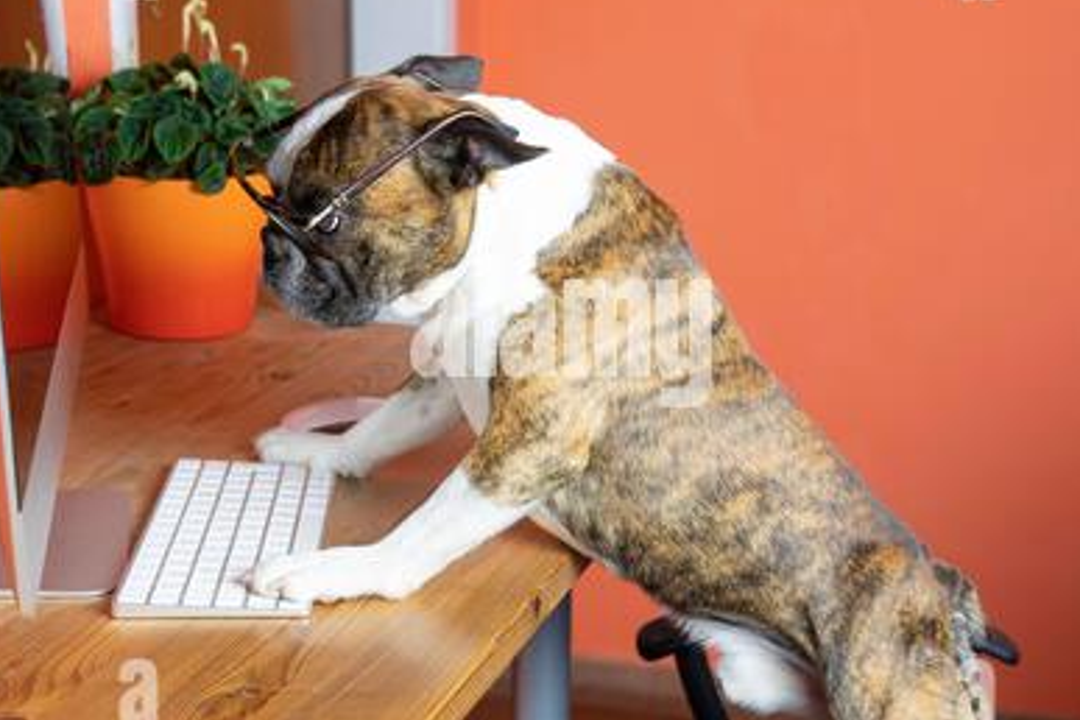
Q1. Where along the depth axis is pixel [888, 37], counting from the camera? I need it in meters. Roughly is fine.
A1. about 2.40 m

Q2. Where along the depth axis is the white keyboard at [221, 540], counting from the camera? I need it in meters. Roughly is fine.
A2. about 1.60 m

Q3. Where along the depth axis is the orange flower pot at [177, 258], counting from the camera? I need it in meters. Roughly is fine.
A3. about 1.98 m

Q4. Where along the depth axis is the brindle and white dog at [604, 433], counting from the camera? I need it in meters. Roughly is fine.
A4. about 1.58 m

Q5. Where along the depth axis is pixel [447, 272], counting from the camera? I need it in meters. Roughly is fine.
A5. about 1.55 m

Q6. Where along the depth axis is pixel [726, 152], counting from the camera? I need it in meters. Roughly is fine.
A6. about 2.48 m

